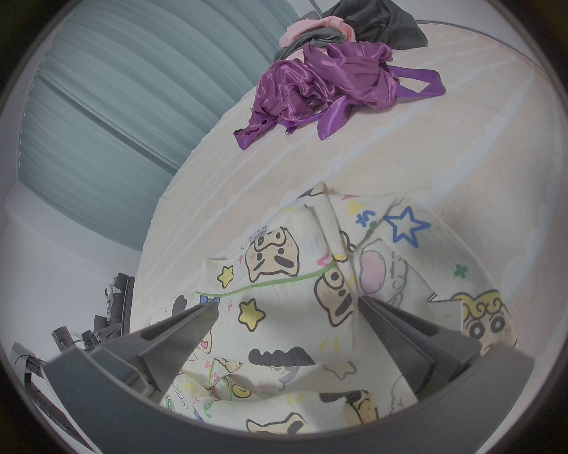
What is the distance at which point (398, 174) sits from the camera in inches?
3.79

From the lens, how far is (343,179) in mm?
124

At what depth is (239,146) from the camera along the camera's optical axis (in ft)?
0.97

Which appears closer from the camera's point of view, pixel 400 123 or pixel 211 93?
pixel 400 123

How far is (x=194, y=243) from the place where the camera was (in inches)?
9.96

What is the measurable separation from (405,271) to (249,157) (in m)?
0.27

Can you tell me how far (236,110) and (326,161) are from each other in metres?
0.78

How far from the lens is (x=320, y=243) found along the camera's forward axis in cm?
8.8

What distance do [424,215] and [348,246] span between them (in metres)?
0.05

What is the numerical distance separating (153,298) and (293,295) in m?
0.45

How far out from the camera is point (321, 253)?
88mm

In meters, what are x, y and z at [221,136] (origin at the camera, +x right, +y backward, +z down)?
(-0.249, -0.530, -0.359)

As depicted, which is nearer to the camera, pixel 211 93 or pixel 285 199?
pixel 285 199

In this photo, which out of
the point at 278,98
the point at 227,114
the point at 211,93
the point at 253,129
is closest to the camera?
the point at 278,98

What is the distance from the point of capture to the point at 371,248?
87 millimetres

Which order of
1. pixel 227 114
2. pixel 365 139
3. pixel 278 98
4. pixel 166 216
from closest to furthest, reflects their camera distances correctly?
pixel 365 139
pixel 278 98
pixel 166 216
pixel 227 114

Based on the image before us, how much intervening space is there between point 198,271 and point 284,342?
173mm

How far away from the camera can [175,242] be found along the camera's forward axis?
0.34 meters

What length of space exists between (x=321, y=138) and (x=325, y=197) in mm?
99

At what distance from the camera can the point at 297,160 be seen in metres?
0.17

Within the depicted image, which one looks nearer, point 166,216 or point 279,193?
point 279,193

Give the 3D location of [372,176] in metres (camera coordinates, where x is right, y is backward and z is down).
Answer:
(0.072, -0.109, -0.041)

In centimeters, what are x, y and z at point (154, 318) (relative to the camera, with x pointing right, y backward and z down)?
(-32.0, -27.1, 22.5)
